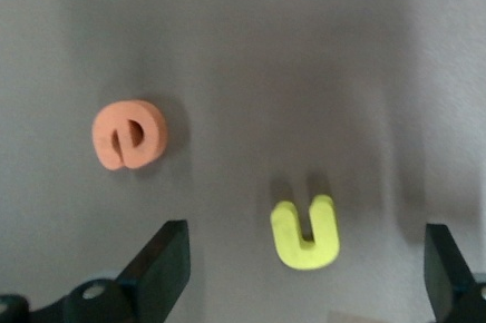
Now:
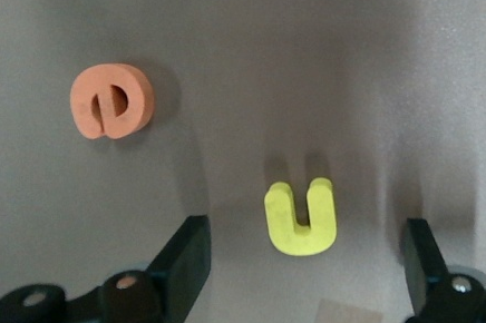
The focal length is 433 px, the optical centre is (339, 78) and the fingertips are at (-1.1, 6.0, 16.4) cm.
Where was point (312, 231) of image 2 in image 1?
[316, 245]
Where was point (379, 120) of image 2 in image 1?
[380, 136]
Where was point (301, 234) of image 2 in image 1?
[306, 249]
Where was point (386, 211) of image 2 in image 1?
[388, 222]
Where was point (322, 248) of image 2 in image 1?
[327, 262]
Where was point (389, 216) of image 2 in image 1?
[392, 228]
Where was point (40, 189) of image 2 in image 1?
[67, 219]
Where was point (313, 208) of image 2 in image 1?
[316, 224]
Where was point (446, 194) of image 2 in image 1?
[450, 201]
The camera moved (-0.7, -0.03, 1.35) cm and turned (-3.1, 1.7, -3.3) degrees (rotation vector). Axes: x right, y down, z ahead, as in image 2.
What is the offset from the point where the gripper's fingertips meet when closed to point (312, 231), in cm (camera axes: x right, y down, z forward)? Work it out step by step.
Match in image 1: (316, 245)
Lens distortion: small
Corrected for the turn = (316, 245) rotated by (3.1, -1.7, 3.3) degrees = (295, 217)
Shift in x = 295 − 312 = -17 px
Pixels from centre = 295 − 339 = -44 px
Depth = (focal length × move right − pixels from centre × move ahead) ÷ shift = (433 × (-0.7) − (-44) × 1.35) ÷ (-17) = (-303.1 − (-59.4)) ÷ (-17) = -243.7 ÷ (-17) = 14.3 cm
Right of the camera = (x − centre x) × depth ÷ focal length = (312 − 339) × 14.3 ÷ 433 = -0.9 cm
Down from the camera = (y − centre y) × depth ÷ focal length = (231 − 78) × 14.3 ÷ 433 = 5.1 cm
Offset = (right, down, depth) − fingertips = (-0.9, 5.1, 14.3) − (-1.1, 6.0, 16.4) = (0.2, -0.9, -2.1) cm
Would closing now pinch that exact spot? maybe
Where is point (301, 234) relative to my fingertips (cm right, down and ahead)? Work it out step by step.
Match in image 1: (306, 249)
Lens distortion: small
Corrected for the turn = (306, 249) rotated by (3.1, -1.7, 3.3) degrees = (285, 220)
Shift in x = 285 − 301 = -16 px
Pixels from centre = 285 − 339 = -54 px
Depth = (focal length × move right − pixels from centre × move ahead) ÷ shift = (433 × (-0.7) − (-54) × 1.35) ÷ (-16) = (-303.1 − (-72.9)) ÷ (-16) = -230.2 ÷ (-16) = 14.4 cm
Right of the camera = (x − centre x) × depth ÷ focal length = (301 − 339) × 14.4 ÷ 433 = -1.3 cm
Down from the camera = (y − centre y) × depth ÷ focal length = (234 − 78) × 14.4 ÷ 433 = 5.2 cm
Offset = (right, down, depth) − fingertips = (-1.3, 5.2, 14.4) − (-1.1, 6.0, 16.4) = (-0.2, -0.8, -2.0) cm
Would closing now pinch that exact spot? yes
